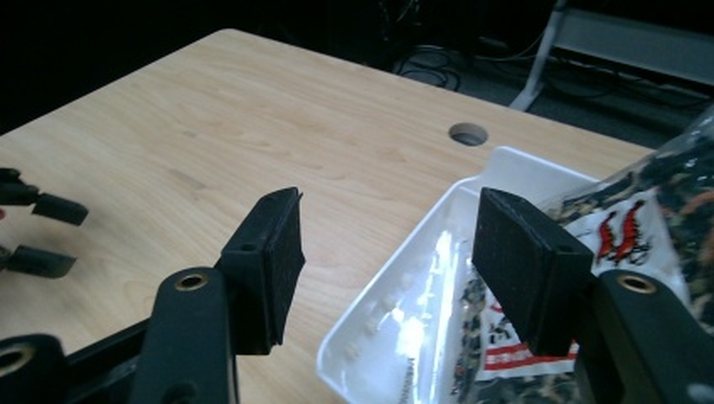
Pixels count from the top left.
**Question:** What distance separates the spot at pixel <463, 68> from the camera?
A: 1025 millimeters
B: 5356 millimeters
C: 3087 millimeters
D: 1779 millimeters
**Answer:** D

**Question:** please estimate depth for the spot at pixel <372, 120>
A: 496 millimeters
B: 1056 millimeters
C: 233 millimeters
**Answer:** A

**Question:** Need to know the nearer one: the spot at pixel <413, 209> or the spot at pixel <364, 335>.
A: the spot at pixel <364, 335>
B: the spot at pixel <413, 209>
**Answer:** A

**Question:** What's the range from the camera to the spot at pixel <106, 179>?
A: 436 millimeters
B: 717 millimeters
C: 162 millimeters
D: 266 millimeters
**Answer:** A

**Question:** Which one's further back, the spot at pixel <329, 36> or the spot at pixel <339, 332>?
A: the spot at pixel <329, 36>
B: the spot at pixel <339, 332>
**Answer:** A

